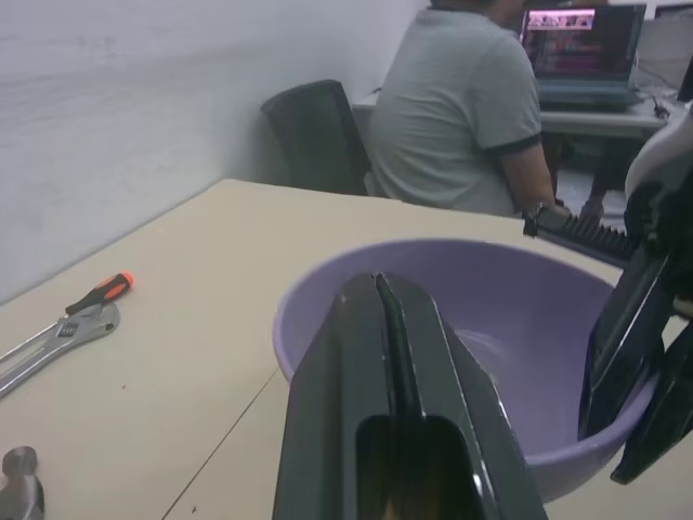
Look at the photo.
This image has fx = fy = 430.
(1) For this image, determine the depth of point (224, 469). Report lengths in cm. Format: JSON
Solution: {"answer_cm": 31}
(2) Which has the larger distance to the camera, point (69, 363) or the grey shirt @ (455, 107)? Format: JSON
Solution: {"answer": "grey shirt @ (455, 107)"}
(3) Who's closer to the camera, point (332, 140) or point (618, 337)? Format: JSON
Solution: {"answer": "point (618, 337)"}
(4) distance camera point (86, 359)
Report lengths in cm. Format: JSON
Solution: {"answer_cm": 42}
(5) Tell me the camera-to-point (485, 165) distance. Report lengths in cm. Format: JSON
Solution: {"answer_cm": 89}
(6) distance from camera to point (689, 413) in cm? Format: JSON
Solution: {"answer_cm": 11}
